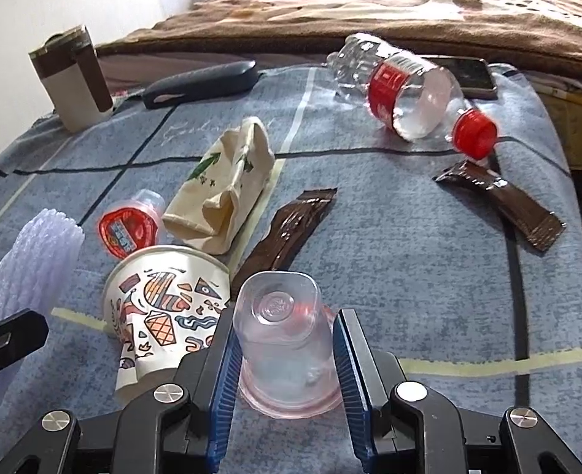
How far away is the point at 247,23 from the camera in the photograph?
30.62 inches

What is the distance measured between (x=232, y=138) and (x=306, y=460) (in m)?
0.206

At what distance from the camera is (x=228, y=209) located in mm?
201

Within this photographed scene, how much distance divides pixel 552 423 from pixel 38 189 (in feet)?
1.518

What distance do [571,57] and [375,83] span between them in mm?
573

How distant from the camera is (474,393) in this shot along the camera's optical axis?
0.440 ft

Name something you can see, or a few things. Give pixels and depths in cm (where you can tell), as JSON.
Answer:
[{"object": "paper cup", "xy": [164, 306], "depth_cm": 16.0}, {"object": "bottle", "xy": [409, 96], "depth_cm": 24.0}, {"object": "clear cup", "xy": [283, 343]}]

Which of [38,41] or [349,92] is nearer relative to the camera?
[349,92]

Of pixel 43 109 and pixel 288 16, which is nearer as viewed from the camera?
pixel 288 16

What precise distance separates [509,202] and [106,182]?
12.59 inches

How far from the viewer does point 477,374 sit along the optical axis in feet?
0.460

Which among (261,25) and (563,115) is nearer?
(563,115)

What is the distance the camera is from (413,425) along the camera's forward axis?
7.1 centimetres

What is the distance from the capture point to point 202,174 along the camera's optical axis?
24.9cm

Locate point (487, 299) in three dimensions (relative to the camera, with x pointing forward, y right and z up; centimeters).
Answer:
(16.3, 9.5, -3.0)

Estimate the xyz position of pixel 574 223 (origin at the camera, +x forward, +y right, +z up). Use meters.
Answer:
(0.177, 0.167, 0.007)

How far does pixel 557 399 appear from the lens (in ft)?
0.381

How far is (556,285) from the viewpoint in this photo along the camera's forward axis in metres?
0.153
